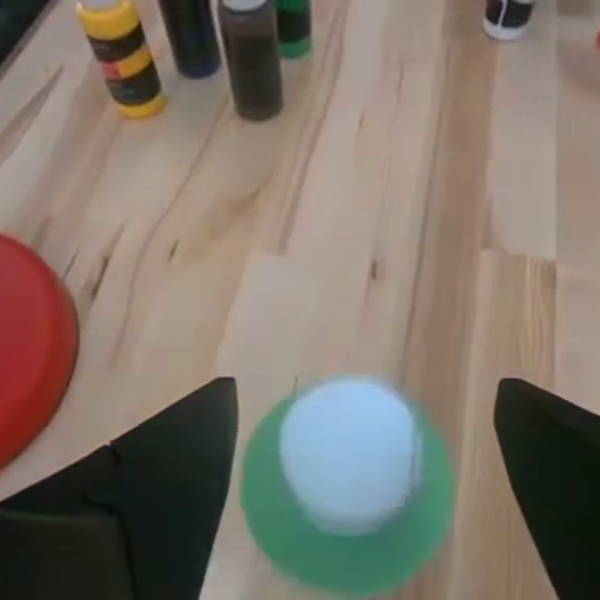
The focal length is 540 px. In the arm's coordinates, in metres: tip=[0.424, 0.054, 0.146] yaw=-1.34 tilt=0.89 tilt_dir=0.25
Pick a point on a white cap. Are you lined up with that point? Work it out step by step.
White cap: pixel (349, 427)
Where the gripper would land, going straight down: (378, 399)
Offset right in the image ≈ -0.006 m
Offset up in the image ≈ -0.008 m
Image right, in the arm's axes = (cos(yaw), sin(yaw)) = (cos(-1.34), sin(-1.34)) = (0.229, -0.973)
Image up, in the arm's axes = (-sin(yaw), cos(yaw)) = (0.973, 0.229)
Move = offset right × image right + offset up × image up = -0.006 × (0.229, -0.973) + (-0.008) × (0.973, 0.229) = (-0.009, 0.004) m
Goal = tip + move = (0.424, 0.054) + (-0.009, 0.004) = (0.415, 0.058) m
Length of the move = √((-0.009)² + 0.004²) = 0.010 m
Lined up (within 0.02 m)? 0.010 < 0.02, so yes
